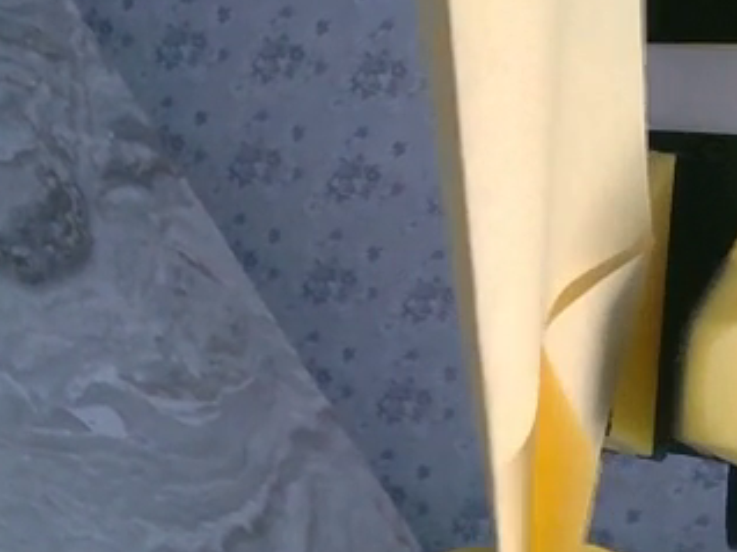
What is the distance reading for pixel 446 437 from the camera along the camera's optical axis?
2.450 ft

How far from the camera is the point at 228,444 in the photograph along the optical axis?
0.59 meters

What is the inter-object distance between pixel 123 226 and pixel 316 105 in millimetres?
197

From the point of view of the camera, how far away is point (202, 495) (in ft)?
1.80

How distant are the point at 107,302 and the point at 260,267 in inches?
8.70

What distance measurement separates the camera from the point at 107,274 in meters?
0.59

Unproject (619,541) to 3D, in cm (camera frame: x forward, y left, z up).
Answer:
(69.5, -19.6, -20.8)

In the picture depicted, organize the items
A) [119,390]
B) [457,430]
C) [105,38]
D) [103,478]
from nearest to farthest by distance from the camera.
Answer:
1. [103,478]
2. [119,390]
3. [457,430]
4. [105,38]

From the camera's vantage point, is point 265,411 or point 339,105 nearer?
point 265,411

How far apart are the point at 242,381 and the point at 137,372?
0.10 metres

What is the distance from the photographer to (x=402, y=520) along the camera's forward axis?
716 millimetres

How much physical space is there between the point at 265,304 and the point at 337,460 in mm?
133

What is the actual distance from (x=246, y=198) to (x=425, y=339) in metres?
0.19

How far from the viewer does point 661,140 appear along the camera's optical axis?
7.12 inches

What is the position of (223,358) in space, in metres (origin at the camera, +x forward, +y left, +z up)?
(0.640, 0.095, -0.055)

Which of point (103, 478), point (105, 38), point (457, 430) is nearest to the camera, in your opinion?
point (103, 478)

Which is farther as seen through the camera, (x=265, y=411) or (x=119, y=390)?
(x=265, y=411)

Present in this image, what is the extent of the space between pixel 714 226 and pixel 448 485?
60.9 centimetres

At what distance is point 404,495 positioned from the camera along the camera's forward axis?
2.514ft

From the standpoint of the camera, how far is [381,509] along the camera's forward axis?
70.2cm

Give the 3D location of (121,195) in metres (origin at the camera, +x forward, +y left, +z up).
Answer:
(0.652, 0.165, 0.055)

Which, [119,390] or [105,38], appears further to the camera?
[105,38]

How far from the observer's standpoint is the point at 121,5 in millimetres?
799
